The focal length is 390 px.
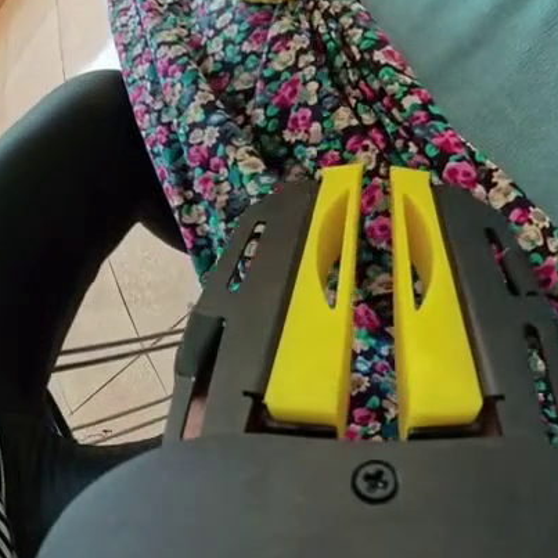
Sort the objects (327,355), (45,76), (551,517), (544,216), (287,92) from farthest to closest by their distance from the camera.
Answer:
(45,76) > (287,92) > (544,216) > (327,355) > (551,517)

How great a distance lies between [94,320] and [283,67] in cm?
120.3

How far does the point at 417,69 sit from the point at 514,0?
0.234ft

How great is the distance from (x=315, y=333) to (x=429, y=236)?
1.47 inches

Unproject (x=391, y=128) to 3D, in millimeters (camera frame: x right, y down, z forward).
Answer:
(55, -74, 178)

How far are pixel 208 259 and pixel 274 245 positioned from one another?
15.0cm

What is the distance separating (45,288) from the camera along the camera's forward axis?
330mm

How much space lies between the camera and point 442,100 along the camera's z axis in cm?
17.5

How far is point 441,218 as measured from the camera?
90 mm

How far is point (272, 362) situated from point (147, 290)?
3.482 feet

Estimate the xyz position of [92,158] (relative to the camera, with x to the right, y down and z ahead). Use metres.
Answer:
(-0.170, -0.096, 0.322)

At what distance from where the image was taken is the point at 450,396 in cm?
6.3

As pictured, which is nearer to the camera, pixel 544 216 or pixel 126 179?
pixel 544 216

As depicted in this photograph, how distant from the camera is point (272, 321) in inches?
3.08

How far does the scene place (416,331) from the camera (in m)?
0.072

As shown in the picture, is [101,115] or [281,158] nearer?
[281,158]

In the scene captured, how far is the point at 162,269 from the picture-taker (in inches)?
40.94

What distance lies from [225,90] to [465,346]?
22.2 cm

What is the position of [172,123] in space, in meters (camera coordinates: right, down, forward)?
(-0.076, -0.100, 0.249)

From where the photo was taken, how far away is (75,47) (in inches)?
51.78

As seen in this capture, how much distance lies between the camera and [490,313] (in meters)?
0.071

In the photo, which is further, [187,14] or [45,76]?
[45,76]

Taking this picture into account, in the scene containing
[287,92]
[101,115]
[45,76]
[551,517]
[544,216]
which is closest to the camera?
[551,517]
